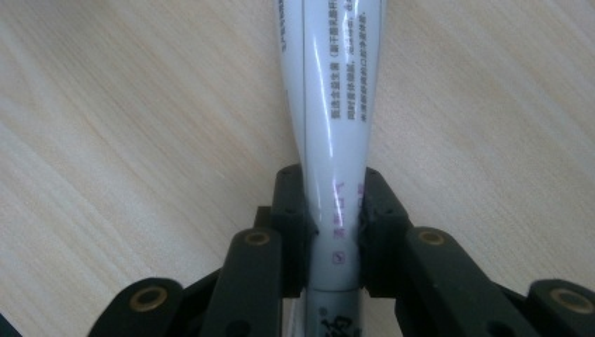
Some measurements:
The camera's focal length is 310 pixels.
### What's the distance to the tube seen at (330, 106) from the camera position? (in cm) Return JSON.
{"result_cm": 7.7}

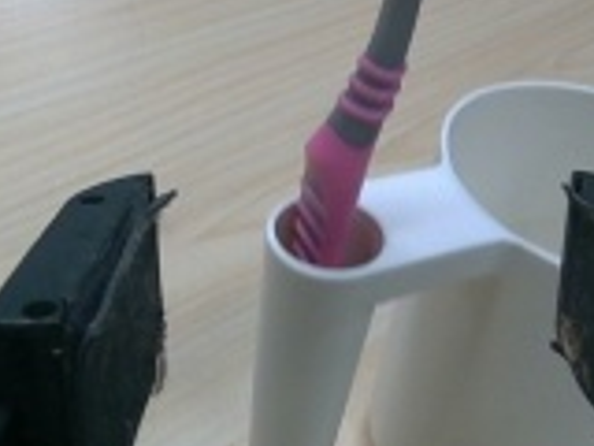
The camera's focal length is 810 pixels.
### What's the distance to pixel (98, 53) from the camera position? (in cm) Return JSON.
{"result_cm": 36.4}

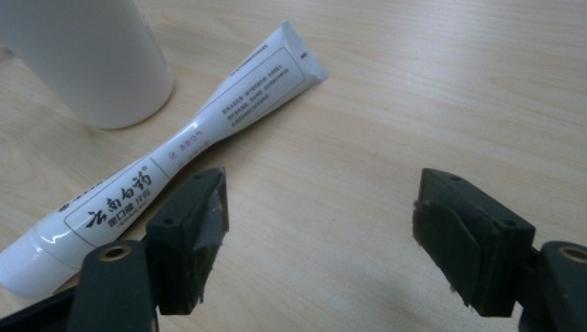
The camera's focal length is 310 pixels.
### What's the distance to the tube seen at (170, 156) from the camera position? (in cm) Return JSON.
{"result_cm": 15.0}

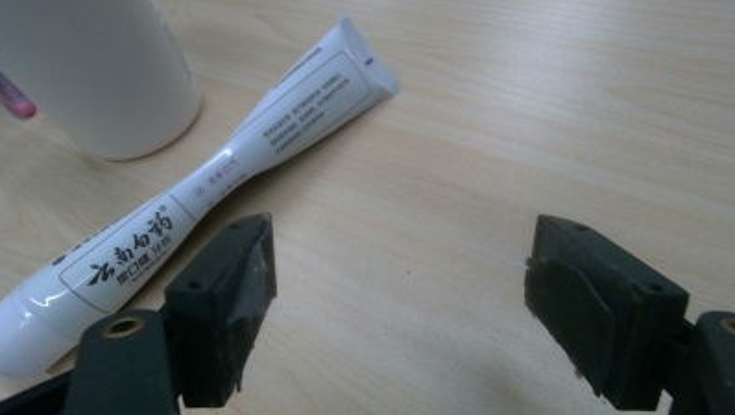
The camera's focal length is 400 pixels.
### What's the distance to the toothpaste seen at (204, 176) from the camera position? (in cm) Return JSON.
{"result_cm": 15.3}

